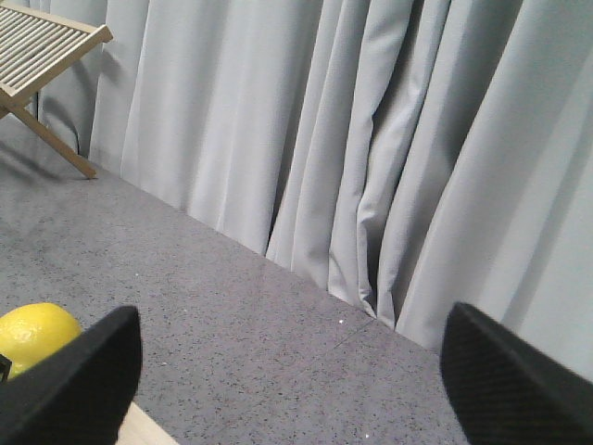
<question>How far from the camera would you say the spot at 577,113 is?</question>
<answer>48.0 centimetres</answer>
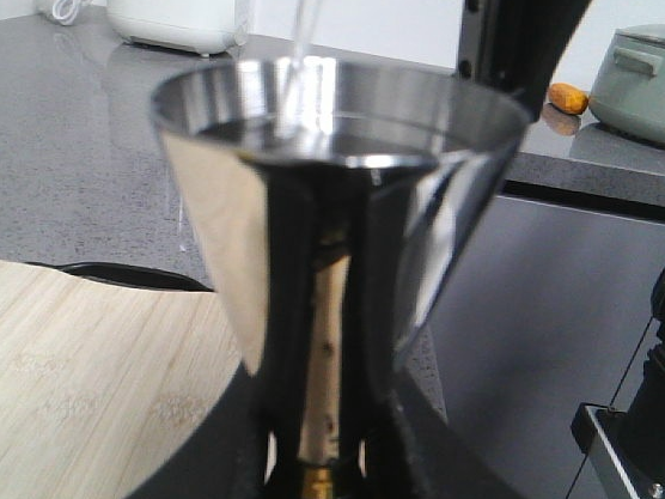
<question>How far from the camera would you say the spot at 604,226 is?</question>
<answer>74.4 centimetres</answer>
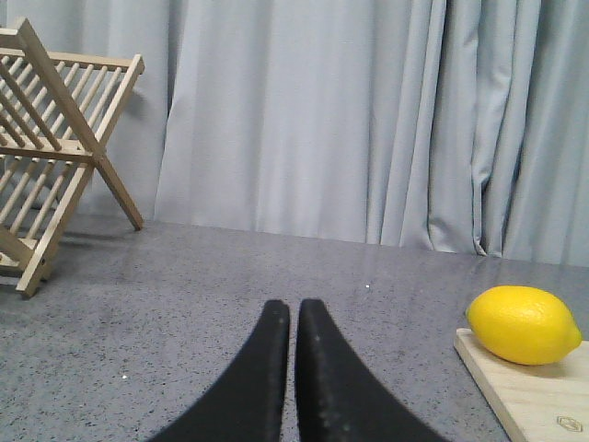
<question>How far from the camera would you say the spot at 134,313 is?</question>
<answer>47.2 centimetres</answer>
